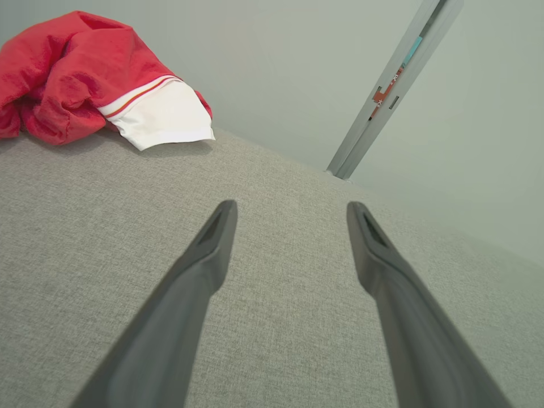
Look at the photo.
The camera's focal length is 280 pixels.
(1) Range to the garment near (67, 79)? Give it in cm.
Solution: 25.6
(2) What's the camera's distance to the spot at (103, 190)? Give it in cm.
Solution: 26.2
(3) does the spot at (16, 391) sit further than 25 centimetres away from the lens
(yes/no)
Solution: no
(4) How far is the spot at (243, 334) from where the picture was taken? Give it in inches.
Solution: 8.2
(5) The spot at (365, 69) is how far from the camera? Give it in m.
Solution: 0.637
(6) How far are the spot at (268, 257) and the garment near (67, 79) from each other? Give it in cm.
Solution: 25.5
